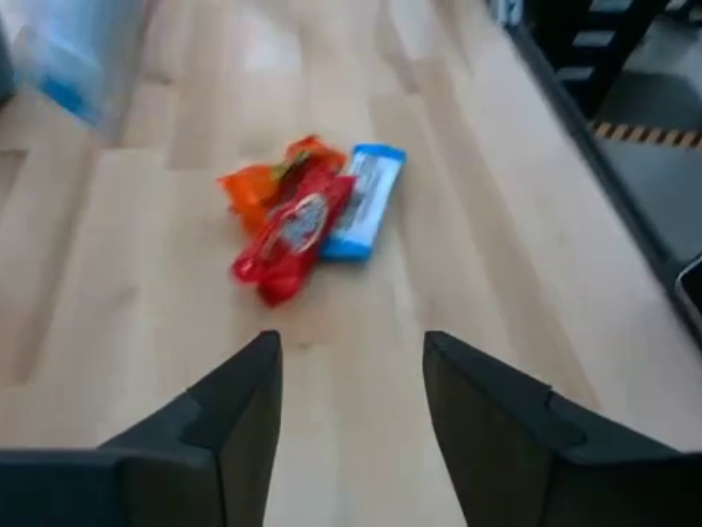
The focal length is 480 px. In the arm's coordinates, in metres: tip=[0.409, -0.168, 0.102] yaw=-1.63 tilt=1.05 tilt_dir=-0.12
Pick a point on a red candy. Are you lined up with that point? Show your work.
Red candy: pixel (272, 265)
Going straight down, the gripper lands at: (313, 483)
Gap right in the image ≈ -0.021 m
Gap up in the image ≈ 0.096 m
Image right, in the arm's axes = (cos(yaw), sin(yaw)) = (cos(-1.63), sin(-1.63)) = (-0.059, -0.998)
Image up, in the arm's axes = (-sin(yaw), cos(yaw)) = (0.998, -0.059)
Move = gap right × image right + gap up × image up = -0.021 × (-0.059, -0.998) + 0.096 × (0.998, -0.059) = (0.097, 0.015) m
New position = tip + move = (0.409, -0.168) + (0.097, 0.015) = (0.506, -0.153) m
Distance to move = √(0.097² + 0.015²) = 0.098 m
Lined up (within 0.02 m)? 0.098 ≥ 0.02, so no
